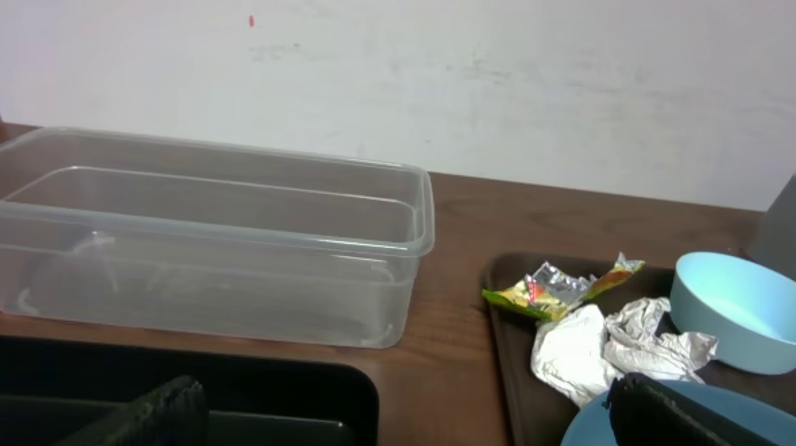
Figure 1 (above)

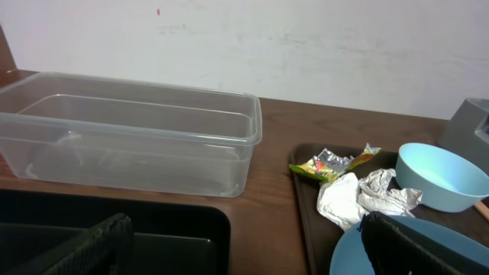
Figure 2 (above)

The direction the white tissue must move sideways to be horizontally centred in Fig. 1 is left.
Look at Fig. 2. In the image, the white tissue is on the right.
